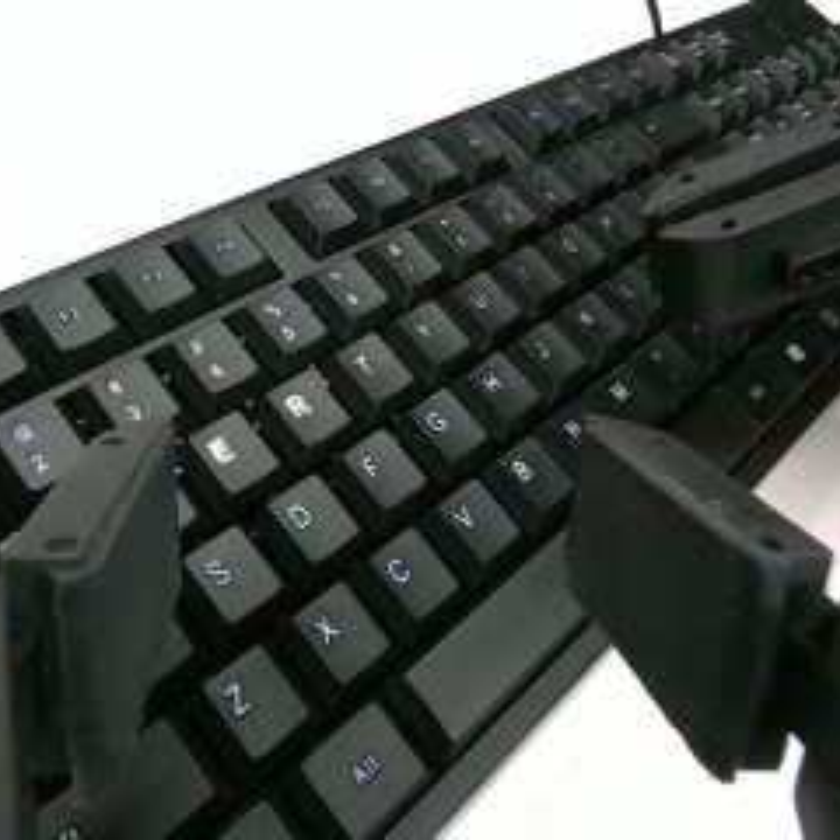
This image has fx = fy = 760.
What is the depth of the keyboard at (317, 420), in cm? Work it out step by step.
True size ≈ 13.4 cm
Edge pixels: (232, 201), (465, 797)
Apparent size = √((465 − 232)² + (797 − 201)²) = 640 px
Distance = focal length × true size / apparent size = 760 × 13.4 / 640 = 15.9 cm
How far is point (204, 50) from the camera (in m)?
0.236
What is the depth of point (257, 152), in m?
0.220
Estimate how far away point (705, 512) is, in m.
0.076
